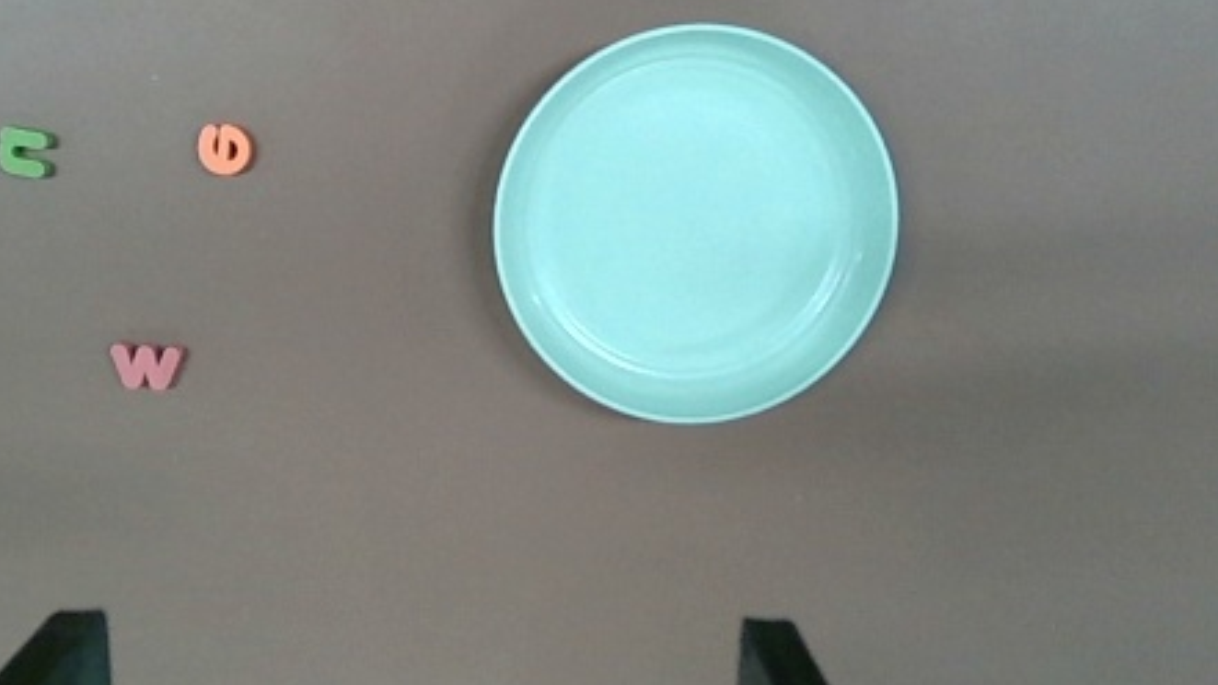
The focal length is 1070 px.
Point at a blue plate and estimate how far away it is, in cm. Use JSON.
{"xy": [697, 191], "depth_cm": 53.8}
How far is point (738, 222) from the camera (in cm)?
54.1
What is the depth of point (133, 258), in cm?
55.0
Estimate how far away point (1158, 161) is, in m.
0.540
